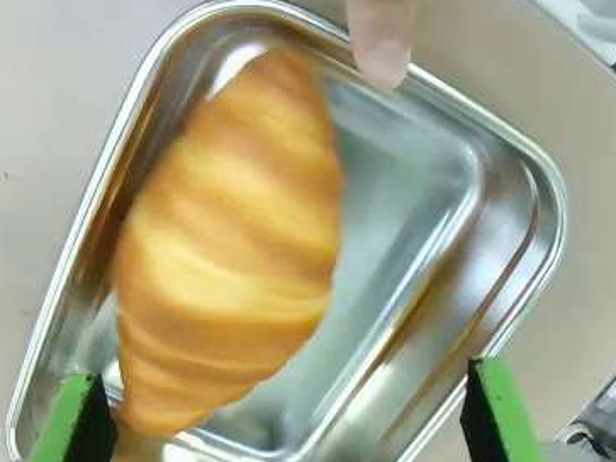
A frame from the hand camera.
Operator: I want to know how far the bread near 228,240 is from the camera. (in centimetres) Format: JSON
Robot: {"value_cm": 16.2}
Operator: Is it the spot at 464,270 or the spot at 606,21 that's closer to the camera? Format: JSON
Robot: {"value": "spot at 464,270"}
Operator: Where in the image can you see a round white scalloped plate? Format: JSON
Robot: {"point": null}
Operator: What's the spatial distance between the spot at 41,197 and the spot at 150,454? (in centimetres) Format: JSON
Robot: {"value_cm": 11.2}
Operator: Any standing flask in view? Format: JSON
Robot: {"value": false}
